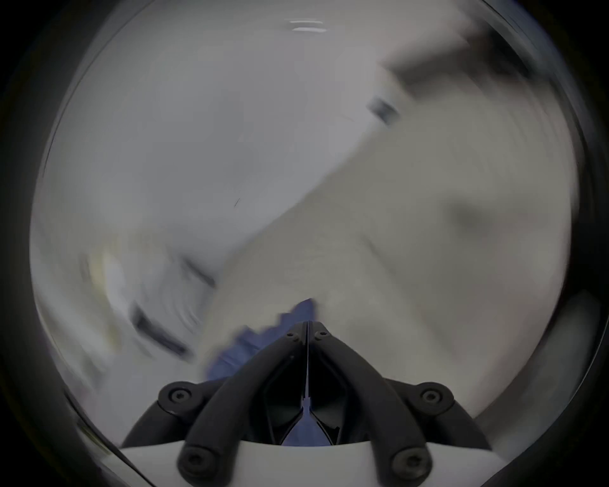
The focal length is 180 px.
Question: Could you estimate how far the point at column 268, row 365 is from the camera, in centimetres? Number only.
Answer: 6.3

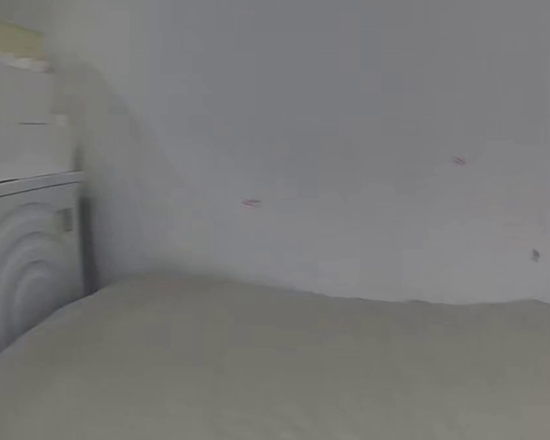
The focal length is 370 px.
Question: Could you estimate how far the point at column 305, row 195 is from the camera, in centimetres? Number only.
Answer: 119.2

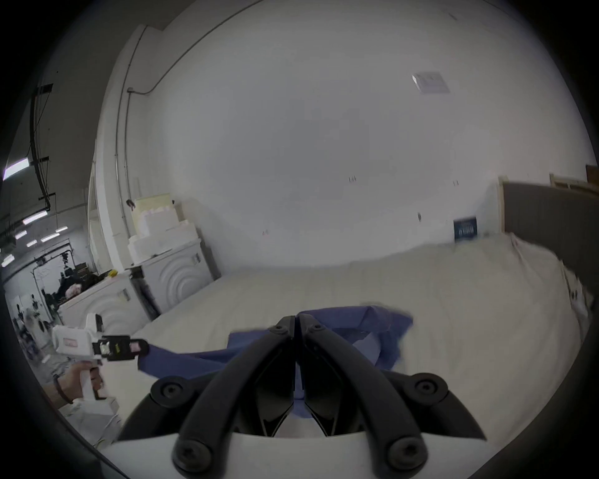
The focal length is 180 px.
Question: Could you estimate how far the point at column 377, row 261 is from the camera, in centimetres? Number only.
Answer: 87.5

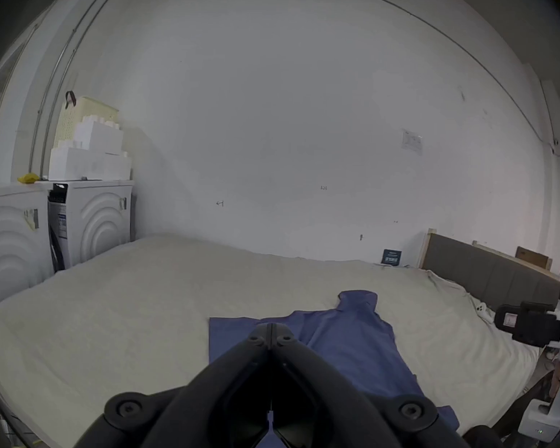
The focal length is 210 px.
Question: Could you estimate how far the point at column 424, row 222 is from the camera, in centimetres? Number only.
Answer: 142.2

